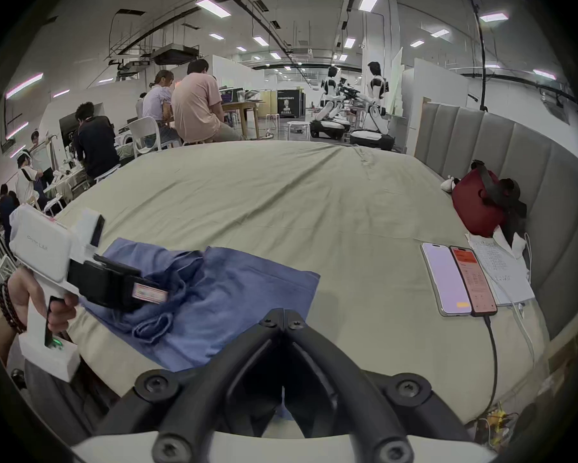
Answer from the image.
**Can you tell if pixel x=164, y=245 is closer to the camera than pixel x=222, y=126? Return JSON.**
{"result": true}

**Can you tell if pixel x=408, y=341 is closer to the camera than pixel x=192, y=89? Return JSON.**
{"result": true}

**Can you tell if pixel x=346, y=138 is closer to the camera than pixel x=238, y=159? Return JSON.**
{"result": false}

